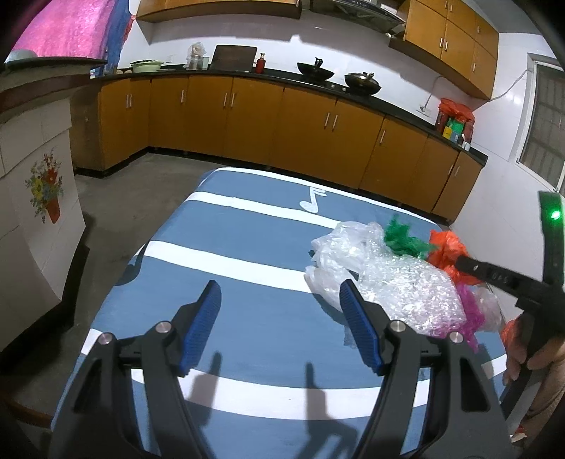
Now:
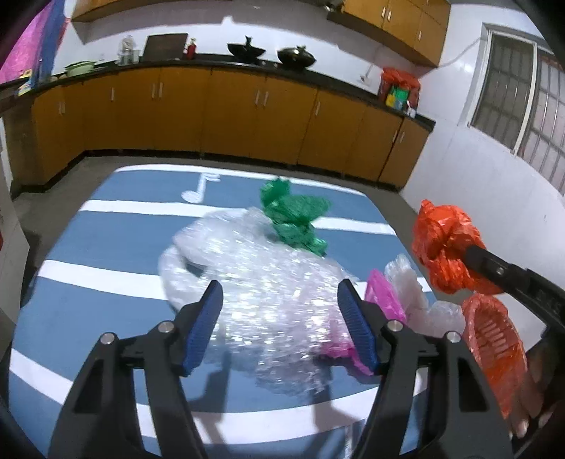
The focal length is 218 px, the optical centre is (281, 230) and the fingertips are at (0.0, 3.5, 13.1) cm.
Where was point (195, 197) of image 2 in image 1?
[312, 208]
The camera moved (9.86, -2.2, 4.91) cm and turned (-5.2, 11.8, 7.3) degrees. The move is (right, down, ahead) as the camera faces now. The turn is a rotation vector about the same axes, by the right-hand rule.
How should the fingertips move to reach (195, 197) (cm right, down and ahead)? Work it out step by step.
In image 1: (312, 208)
Lens distortion: too large to triangulate
Depth by eye: about 31.4 cm
Right of the camera: about -13.3 cm
Down from the camera: about -5.1 cm
From the fingertips = (right, down, depth) - fingertips = (-13.3, -5.1, 31.4) - (0.0, 3.5, 13.1) = (-13.3, -8.6, 18.3) cm
Would the fingertips close on that exact spot? no
